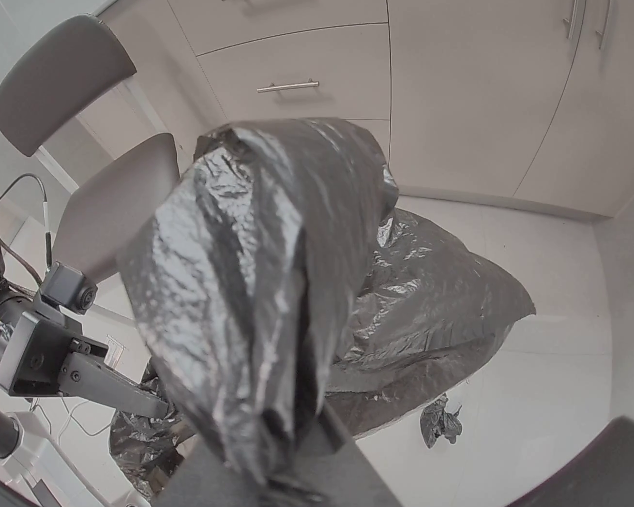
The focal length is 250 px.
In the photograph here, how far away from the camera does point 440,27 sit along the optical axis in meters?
0.325

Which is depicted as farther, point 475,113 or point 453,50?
point 475,113

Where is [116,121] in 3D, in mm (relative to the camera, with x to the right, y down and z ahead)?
(-757, -504, 685)

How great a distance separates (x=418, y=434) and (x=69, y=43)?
1.185 metres

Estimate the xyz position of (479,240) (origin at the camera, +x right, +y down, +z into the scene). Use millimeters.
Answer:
(503, -31, 720)

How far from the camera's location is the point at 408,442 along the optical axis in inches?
20.37

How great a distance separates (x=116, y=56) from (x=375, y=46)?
553 mm

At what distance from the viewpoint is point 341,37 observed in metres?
0.382

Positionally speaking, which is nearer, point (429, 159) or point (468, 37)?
point (468, 37)

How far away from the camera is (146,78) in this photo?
0.510 meters

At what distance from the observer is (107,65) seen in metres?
0.331

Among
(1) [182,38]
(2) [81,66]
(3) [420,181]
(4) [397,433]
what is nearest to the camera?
(2) [81,66]

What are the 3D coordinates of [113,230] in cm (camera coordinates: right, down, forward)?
(-35.9, -3.4, 35.3)

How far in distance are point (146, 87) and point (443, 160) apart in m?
0.877

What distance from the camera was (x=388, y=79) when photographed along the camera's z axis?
0.447 m

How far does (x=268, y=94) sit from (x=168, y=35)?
0.298 metres

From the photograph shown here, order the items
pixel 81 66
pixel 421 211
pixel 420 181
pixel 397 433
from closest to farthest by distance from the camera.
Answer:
1. pixel 81 66
2. pixel 397 433
3. pixel 420 181
4. pixel 421 211

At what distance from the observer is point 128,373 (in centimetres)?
66.2

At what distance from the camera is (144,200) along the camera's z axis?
1.236ft

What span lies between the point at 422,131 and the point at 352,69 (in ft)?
0.720

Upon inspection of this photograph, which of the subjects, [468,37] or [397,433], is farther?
[397,433]

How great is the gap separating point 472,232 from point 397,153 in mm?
354

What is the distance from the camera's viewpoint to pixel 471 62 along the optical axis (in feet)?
1.196
